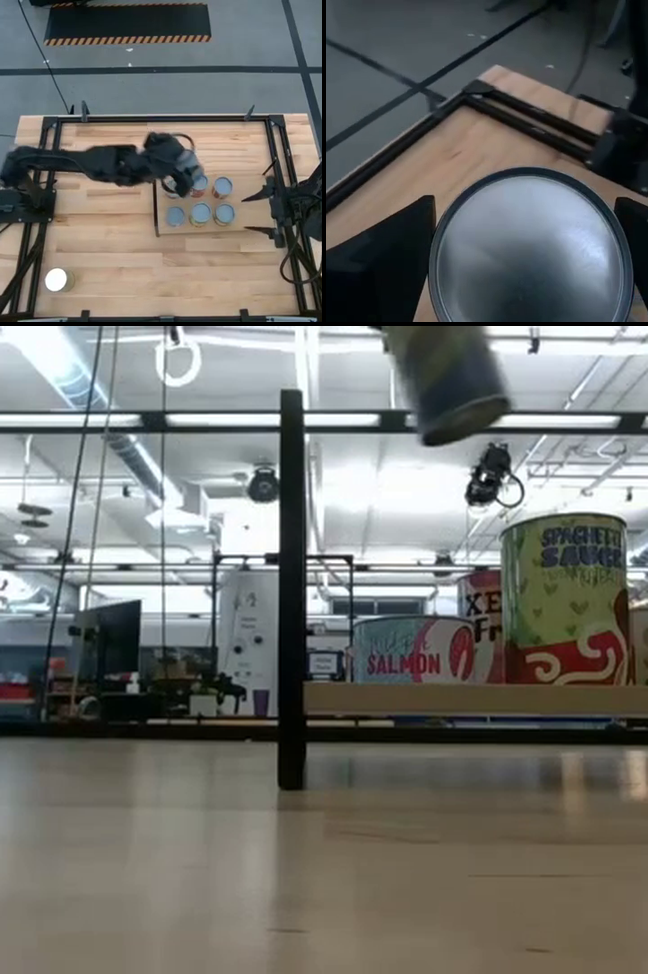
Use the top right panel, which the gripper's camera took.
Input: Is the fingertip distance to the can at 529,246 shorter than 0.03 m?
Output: Yes
